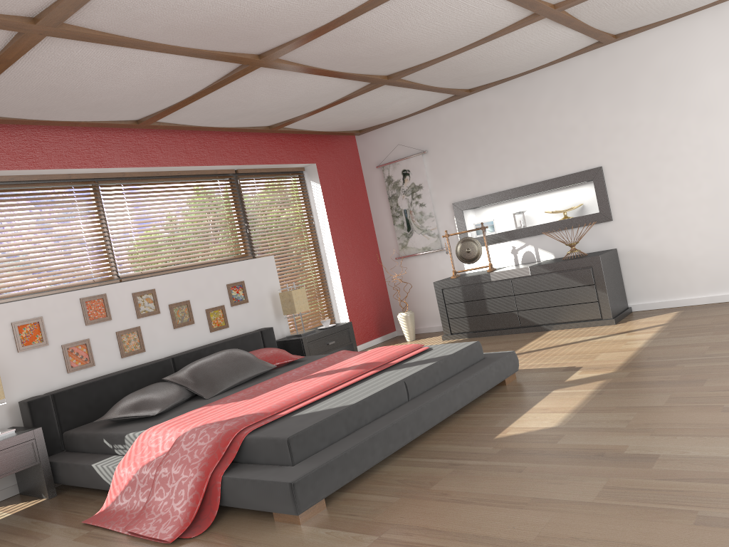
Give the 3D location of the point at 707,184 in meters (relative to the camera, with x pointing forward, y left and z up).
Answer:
(5.32, -2.89, 0.75)

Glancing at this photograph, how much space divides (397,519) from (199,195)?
13.7ft

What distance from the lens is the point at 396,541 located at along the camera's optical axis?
2.26 metres

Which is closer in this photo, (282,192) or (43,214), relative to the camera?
(43,214)

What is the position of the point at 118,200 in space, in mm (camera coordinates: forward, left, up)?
(5219, 2033, 603)

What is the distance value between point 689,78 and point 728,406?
3427mm

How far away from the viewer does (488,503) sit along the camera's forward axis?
241cm

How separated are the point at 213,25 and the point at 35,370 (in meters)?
2.56

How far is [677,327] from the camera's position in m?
4.76

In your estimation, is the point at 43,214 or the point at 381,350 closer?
the point at 381,350

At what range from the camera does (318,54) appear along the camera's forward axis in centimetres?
410

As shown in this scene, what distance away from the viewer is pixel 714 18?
16.8 feet

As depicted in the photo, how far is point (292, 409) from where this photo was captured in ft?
10.6

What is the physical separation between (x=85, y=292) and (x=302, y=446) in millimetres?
2511

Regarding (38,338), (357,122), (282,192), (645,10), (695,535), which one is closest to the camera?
(695,535)

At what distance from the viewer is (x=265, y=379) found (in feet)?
14.6

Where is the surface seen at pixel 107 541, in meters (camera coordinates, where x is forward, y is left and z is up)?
(2.85, 1.16, -1.21)

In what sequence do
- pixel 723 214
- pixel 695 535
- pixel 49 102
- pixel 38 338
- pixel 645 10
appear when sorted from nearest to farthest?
1. pixel 695 535
2. pixel 49 102
3. pixel 38 338
4. pixel 645 10
5. pixel 723 214

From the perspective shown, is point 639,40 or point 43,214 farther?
point 639,40

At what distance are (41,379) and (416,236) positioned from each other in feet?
13.6

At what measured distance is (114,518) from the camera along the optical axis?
3.08m

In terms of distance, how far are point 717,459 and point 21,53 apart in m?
3.62

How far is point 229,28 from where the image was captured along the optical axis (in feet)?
10.8
